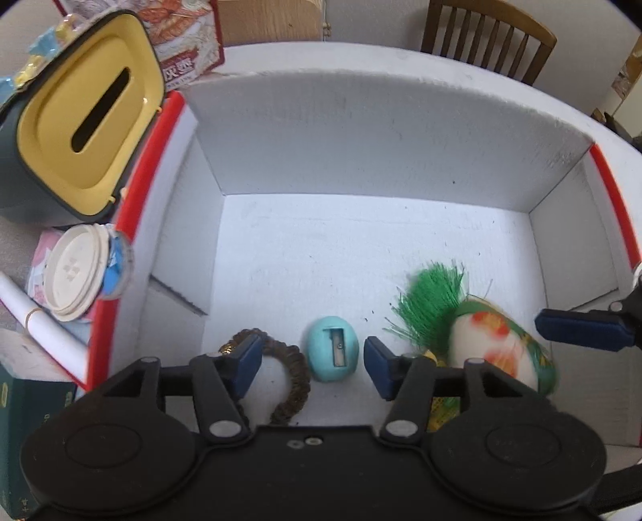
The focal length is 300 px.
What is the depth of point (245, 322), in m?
0.20
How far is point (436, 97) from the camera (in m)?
0.14
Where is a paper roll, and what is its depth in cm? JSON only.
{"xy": [65, 350], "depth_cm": 16.8}
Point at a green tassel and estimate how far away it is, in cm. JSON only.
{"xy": [433, 297], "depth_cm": 20.0}
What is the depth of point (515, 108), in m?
0.13
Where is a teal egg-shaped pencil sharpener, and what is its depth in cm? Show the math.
Pixel: (331, 342)
Endpoints: (328, 316), (336, 380)
Apparent size = sqrt((336 - 328)^2 + (380 - 316)^2) = 64 px
Real size: about 3.9 cm
Depth = focal length * real size / apparent size = 300 * 3.9 / 64 = 18.3 cm
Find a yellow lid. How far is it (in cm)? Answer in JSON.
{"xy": [83, 122], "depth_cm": 15.8}
